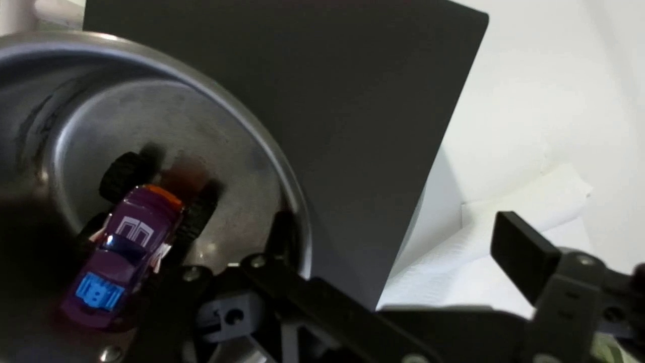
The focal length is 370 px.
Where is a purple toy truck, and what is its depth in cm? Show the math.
Position in the image: (148, 225)
Edges: (91, 327), (161, 187)
Apparent size = sqrt((161 - 91)**2 + (327 - 187)**2) = 157 px
Actual size ~ 7.2 cm
Depth = focal length * actual size / apparent size = 370 * 7.2 / 157 = 17.0 cm
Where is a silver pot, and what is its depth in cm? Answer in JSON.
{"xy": [102, 99], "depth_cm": 18.4}
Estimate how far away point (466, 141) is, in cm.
42.2
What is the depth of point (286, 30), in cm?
19.1
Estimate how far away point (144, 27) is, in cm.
18.8
